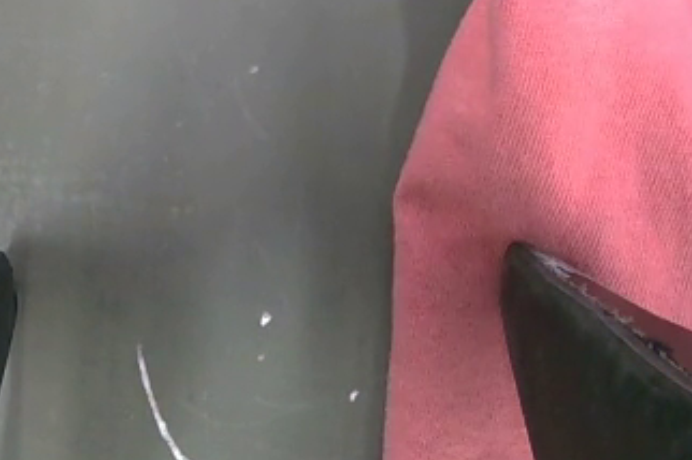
(1) From this vantage point, how far off is the pink cloth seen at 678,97? Report lengths in mm.
Solution: That's 139 mm.
(2) In order to align with the pink cloth, should the arm translate left or right?
Solution: Hmm, right.
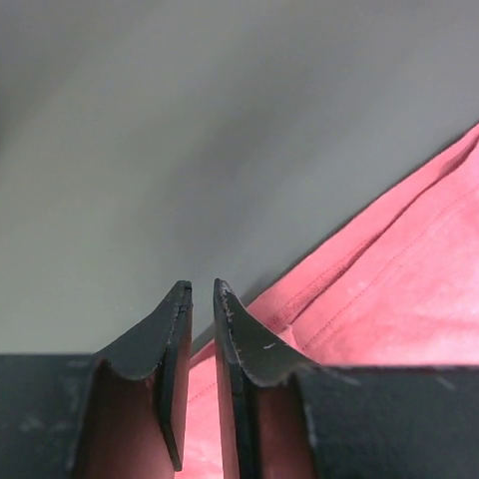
(3) From this vantage point, how far off is the t-shirt cloth seen at 409,286? Report lengths in mm.
Solution: That's 206 mm.
(4) In order to align with the t-shirt cloth seen at 409,286, should the arm translate left or right?
Solution: Hmm, right.
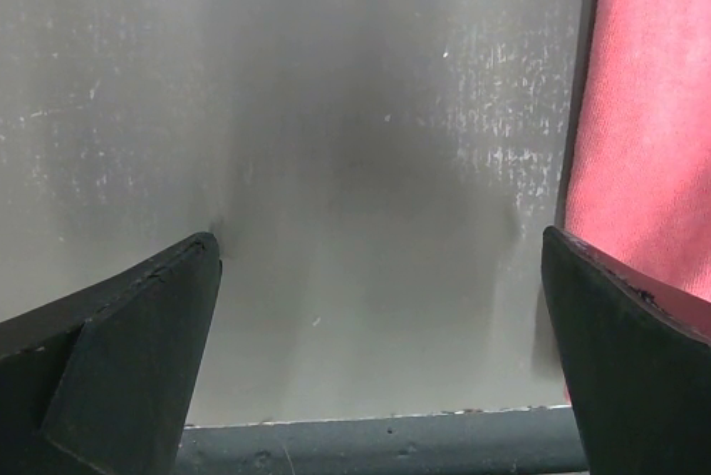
(5) From this vantage point, how far off is the pink cloth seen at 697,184? Report lengths in mm.
Solution: That's 153 mm.
(6) In order to align with the pink cloth, should the arm translate left or right?
Solution: Hmm, right.
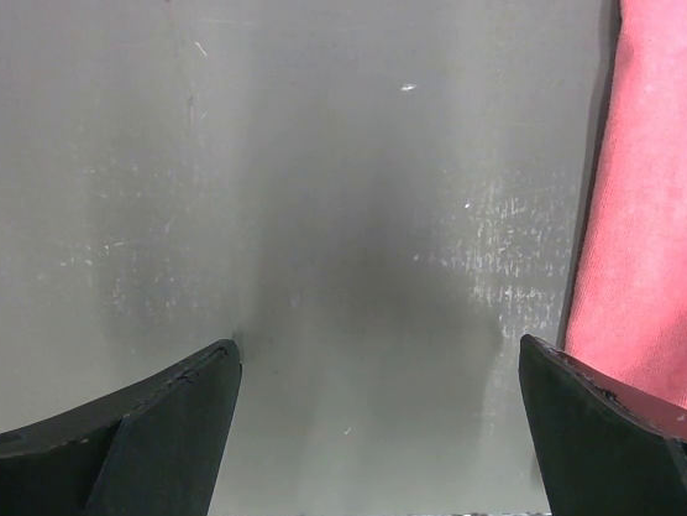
(7) From this vantage point, how far off is the pink cloth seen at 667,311? Report lengths in mm.
Solution: That's 154 mm.
(8) In order to align with the pink cloth, should the arm translate left or right?
Solution: Hmm, right.
